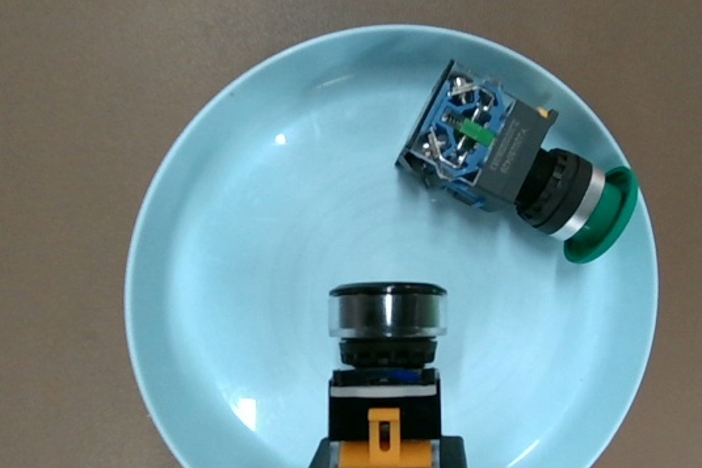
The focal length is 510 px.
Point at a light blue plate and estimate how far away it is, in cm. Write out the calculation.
Pixel: (278, 202)
Opposite edges: (128, 268), (656, 273)
Apparent span = sqrt((656 - 128)^2 + (273 - 268)^2) = 528 px
True span ≈ 18.1 cm
Distance from the camera = focal length * true span / apparent span = 510 * 18.1 / 528 = 17.5 cm
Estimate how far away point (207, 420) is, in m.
0.173
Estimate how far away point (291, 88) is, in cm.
16.8
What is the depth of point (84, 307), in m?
0.169
